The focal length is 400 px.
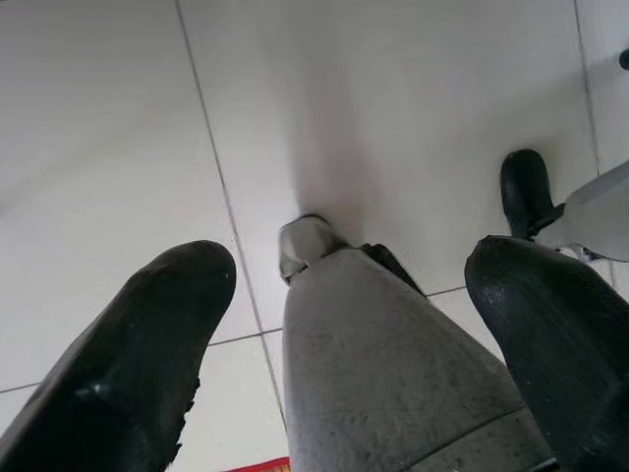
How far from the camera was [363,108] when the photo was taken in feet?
1.95

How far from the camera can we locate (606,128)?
599mm

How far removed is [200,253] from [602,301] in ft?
0.26

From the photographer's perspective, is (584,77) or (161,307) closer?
(161,307)

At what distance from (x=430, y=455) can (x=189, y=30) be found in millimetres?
644

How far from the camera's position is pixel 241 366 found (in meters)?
0.64

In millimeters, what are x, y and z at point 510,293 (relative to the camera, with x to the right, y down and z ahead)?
(39, 12, 80)

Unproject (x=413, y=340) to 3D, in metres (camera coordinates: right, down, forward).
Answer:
(0.030, 0.034, 0.129)

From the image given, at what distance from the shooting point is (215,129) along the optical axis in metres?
0.60

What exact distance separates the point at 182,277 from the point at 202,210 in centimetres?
55.2

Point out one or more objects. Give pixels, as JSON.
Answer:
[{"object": "tiled floor", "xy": [119, 147]}]

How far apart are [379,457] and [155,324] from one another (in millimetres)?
67

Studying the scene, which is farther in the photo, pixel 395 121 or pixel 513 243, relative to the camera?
pixel 395 121

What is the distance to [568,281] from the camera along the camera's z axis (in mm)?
69

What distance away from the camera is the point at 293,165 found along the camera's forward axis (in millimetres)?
606

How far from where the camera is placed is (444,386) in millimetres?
109

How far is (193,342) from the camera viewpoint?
8.0 cm
